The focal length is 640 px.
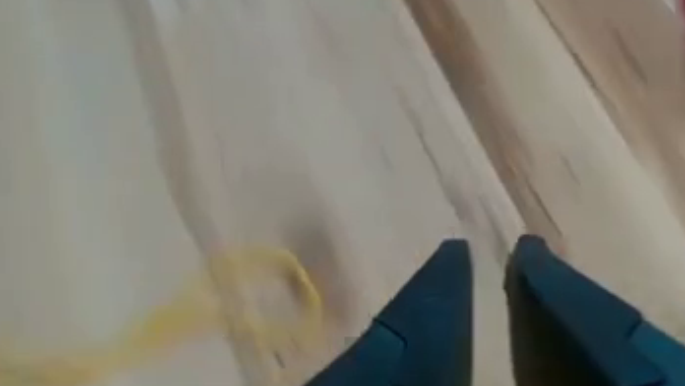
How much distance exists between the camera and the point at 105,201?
219mm

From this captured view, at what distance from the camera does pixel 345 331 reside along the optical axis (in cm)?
19.1

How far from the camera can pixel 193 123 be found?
226 mm

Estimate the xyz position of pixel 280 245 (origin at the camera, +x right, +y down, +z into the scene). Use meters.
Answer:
(-0.018, 0.016, 0.204)

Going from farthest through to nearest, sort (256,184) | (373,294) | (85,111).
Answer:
1. (85,111)
2. (256,184)
3. (373,294)

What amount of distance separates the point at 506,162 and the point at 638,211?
0.044 meters

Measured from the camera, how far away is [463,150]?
207 mm

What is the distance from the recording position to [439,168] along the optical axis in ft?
0.677

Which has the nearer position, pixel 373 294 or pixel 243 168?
pixel 373 294

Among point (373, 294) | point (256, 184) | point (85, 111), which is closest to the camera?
point (373, 294)

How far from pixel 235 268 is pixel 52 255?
5.8cm

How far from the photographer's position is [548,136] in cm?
20.5

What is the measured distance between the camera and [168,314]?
0.201m

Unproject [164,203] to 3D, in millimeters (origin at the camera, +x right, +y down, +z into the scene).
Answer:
(-56, 3, 216)

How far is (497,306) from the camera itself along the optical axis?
18.7 centimetres

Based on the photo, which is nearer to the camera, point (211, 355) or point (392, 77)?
point (211, 355)

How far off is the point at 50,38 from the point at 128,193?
2.97 inches

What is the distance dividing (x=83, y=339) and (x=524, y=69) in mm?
163

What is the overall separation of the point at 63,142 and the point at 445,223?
0.434ft

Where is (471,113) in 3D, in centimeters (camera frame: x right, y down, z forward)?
(4.4, -2.7, 21.2)

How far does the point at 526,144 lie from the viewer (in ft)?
0.672

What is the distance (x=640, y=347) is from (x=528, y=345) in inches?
0.83

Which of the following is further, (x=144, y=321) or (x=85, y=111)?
(x=85, y=111)
